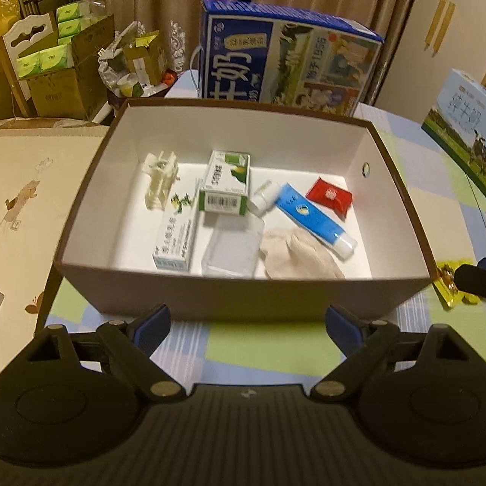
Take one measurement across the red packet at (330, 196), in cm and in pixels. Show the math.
Real span ≈ 6.2 cm
Opposite edges: (313, 186), (349, 207)
Apparent span = sqrt((349 - 313)^2 + (207 - 186)^2) = 42 px
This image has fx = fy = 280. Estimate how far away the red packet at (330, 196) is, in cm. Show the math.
Distance from the camera = focal length * real span / apparent span = 280 * 6.2 / 42 = 41.3 cm
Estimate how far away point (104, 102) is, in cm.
103.1
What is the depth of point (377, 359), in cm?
7.2
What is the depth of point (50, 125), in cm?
87.2
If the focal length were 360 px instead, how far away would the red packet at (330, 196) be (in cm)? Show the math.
Distance from the camera = focal length * real span / apparent span = 360 * 6.2 / 42 = 53.1 cm
